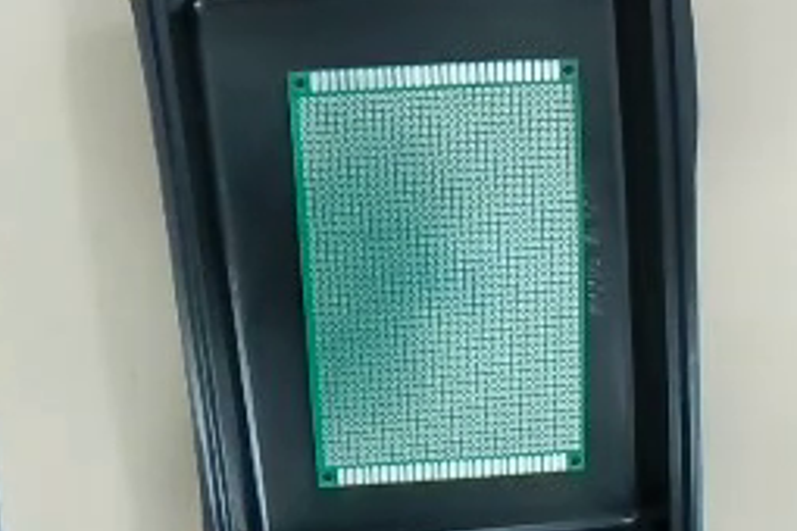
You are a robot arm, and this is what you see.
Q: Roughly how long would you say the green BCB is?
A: around 119 mm
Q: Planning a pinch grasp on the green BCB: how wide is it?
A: I'd put it at 80 mm.
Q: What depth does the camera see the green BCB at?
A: That's 312 mm.
